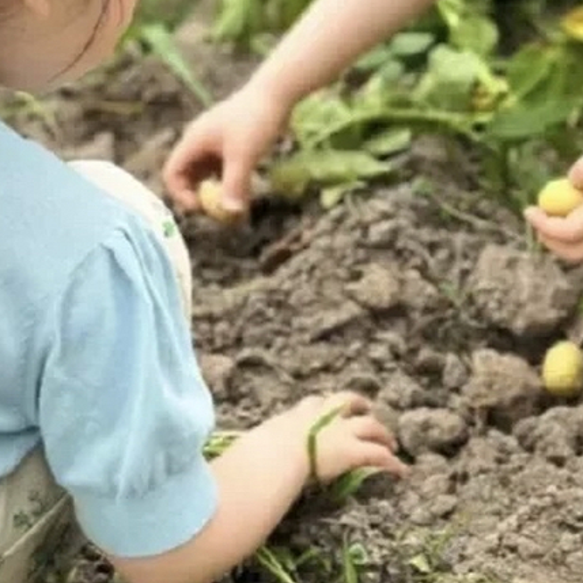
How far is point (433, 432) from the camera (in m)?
2.01
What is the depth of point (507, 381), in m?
2.06
